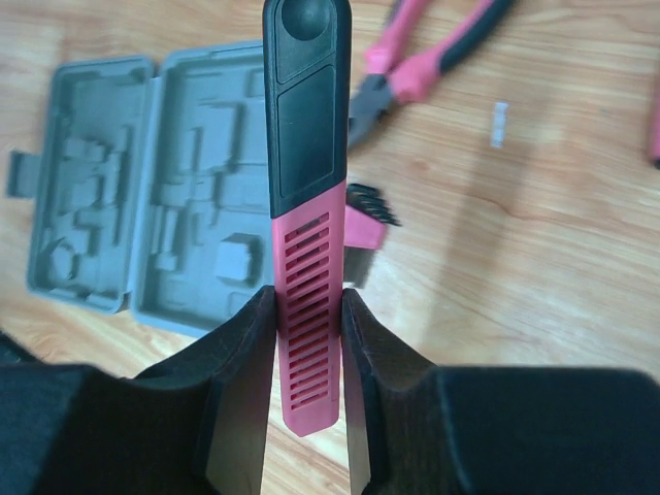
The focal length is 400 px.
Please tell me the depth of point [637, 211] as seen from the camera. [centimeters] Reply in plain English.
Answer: Its depth is about 19.6 centimeters.
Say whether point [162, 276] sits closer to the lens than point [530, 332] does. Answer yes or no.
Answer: No.
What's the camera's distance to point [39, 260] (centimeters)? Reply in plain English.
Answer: Maybe 35.2 centimeters.
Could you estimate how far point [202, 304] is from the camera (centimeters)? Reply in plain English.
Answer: Its depth is about 29.0 centimeters.
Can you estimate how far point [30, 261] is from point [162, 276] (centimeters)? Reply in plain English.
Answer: I get 14.5 centimeters.
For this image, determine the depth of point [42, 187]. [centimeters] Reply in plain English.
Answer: I'd estimate 34.9 centimeters.
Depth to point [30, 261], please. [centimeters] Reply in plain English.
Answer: It's 35.0 centimeters away.
